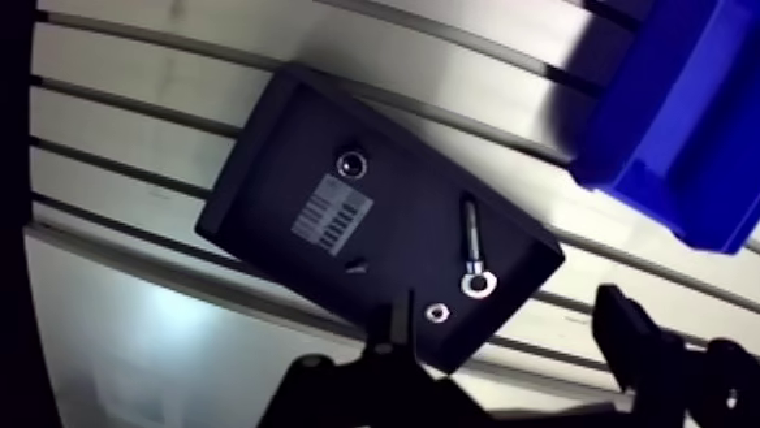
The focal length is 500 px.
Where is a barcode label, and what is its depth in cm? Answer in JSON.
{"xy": [328, 212], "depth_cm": 32.3}
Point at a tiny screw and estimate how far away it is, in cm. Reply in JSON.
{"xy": [355, 264], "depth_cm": 33.8}
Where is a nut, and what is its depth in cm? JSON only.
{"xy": [350, 164], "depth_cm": 30.1}
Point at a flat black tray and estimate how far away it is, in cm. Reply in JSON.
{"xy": [272, 142], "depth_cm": 29.9}
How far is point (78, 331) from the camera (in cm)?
37.4
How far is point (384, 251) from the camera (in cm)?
33.6
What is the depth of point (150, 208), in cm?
32.9
